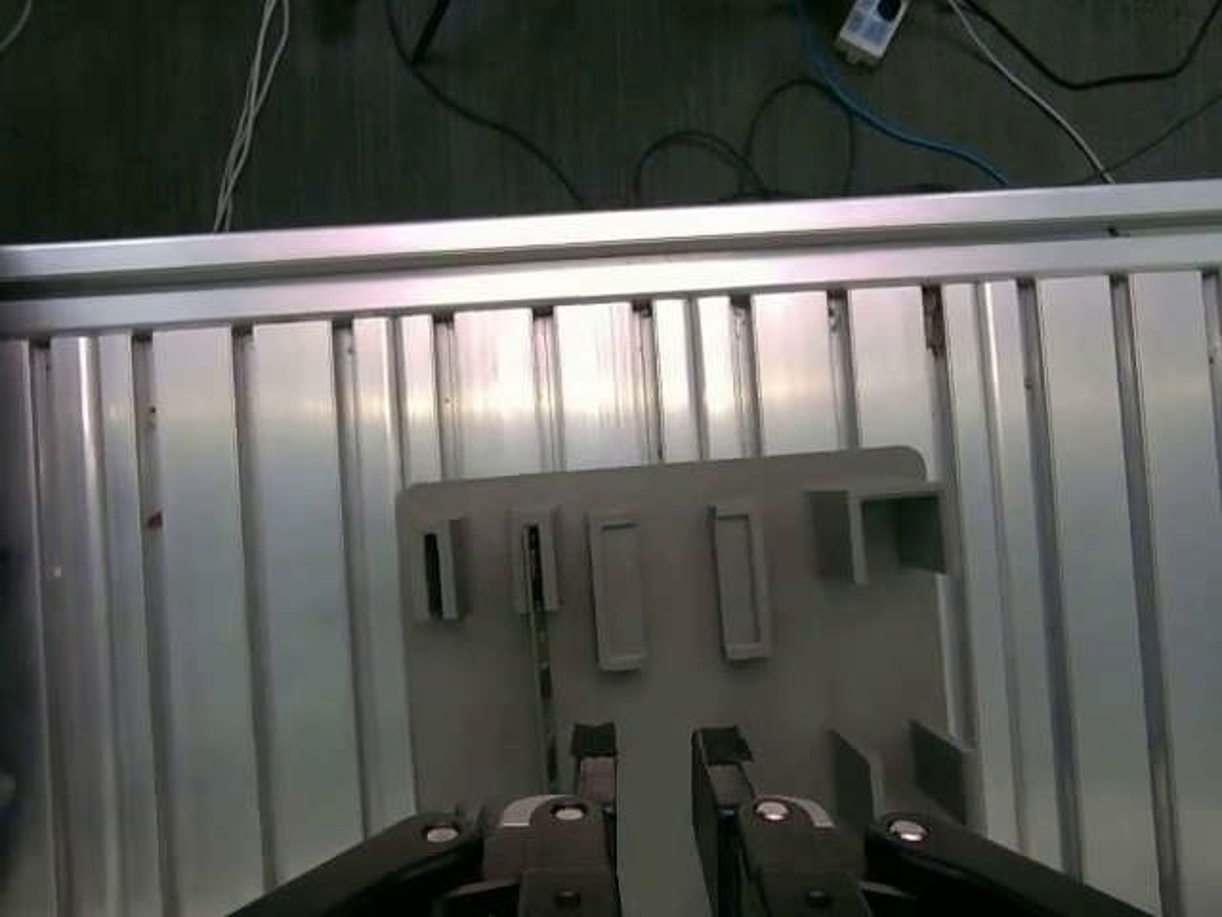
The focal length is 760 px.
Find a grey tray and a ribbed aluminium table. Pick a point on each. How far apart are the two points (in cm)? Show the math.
Grey tray: pixel (839, 671), depth: about 29.5 cm
Ribbed aluminium table: pixel (191, 629), depth: about 29.5 cm
Gap across the image: about 25.4 cm
Depth gap = 29.5 - 29.5 = 0.0 cm
Distance = sqrt(gap across the image^2 + depth gap^2) = sqrt(25.4^2 + 0.0^2) = 25.4 cm
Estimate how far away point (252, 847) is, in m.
0.29
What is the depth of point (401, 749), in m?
0.30
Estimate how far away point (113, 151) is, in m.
1.14
